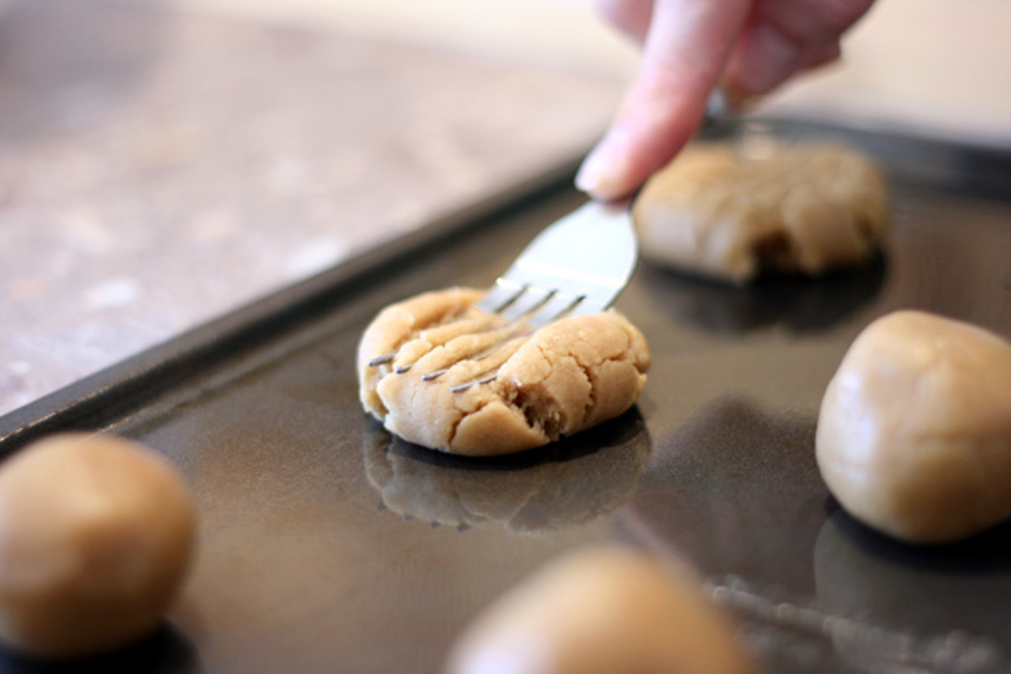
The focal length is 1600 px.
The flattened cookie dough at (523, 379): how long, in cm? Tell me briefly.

5 cm or so.

